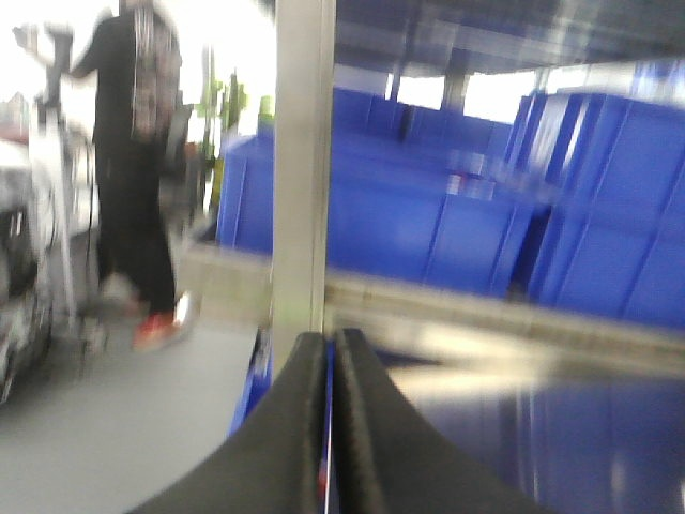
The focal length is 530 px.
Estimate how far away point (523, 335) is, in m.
0.691
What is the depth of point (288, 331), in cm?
65.8
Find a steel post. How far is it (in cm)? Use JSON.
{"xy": [302, 162], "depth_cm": 59.9}
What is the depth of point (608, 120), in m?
0.687
